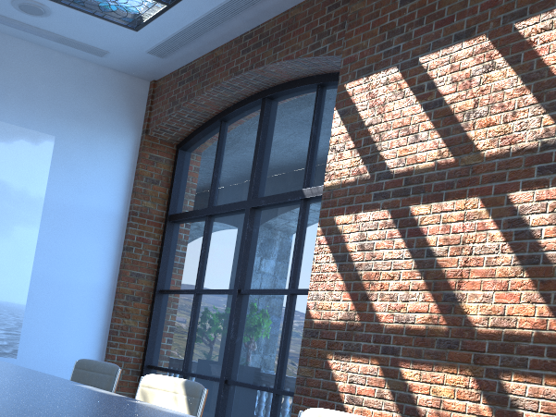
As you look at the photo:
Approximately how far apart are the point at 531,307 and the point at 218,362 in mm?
4058

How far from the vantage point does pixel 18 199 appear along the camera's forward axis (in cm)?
840

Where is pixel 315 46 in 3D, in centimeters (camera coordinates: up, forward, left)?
(124, 651, -28)

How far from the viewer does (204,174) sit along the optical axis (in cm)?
874

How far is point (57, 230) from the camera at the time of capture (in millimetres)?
8587

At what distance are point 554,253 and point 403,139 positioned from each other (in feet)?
4.88

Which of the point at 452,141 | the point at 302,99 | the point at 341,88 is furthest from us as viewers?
the point at 302,99

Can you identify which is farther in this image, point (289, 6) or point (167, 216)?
point (167, 216)

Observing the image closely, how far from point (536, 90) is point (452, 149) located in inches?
24.2

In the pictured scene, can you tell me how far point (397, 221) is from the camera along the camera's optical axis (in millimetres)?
5126

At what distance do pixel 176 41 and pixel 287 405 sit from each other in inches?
145

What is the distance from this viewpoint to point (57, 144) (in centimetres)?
868

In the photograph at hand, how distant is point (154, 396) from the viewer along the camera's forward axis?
4115mm

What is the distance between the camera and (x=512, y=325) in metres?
4.17

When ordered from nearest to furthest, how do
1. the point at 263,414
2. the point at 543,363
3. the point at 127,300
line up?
the point at 543,363
the point at 263,414
the point at 127,300

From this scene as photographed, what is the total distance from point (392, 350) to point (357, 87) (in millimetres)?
1948

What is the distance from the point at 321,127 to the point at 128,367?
3.57 meters

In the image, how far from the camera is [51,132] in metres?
8.65

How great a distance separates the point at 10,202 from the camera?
8.35 metres

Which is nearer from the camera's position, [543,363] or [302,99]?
[543,363]

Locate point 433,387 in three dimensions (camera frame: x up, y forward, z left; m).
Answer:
(-1.00, 4.52, -0.87)

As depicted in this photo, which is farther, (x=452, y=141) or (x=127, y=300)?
(x=127, y=300)

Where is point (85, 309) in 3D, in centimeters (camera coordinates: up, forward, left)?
(-108, 866, 206)
